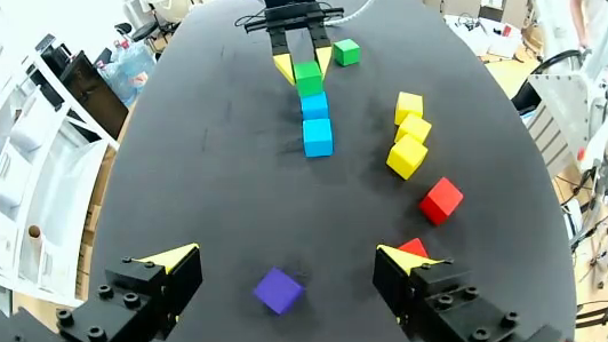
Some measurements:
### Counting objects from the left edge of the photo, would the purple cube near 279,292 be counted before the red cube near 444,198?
Yes.

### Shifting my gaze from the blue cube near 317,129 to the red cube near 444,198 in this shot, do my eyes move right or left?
Right.

